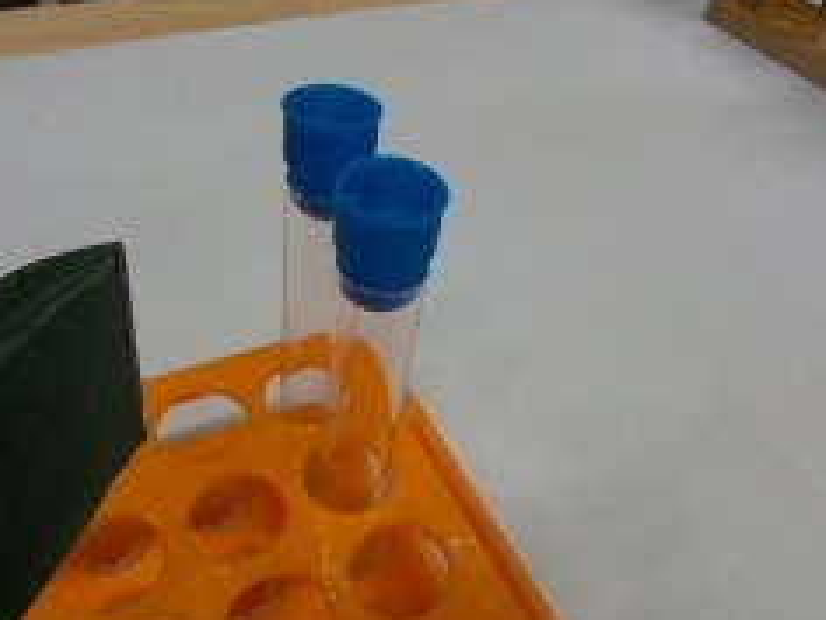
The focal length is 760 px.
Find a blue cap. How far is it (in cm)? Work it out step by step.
Location: (390, 187)
Edges: (383, 307), (394, 160)
Size in the image = √((394 − 383)² + (307 − 160)²) = 147 px
Actual size ≈ 2.2 cm
Distance = focal length × actual size ÷ size in the image = 760 × 2.2 ÷ 147 = 11.4 cm
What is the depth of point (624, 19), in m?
0.465
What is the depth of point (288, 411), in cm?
16.2
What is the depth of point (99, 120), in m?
0.320
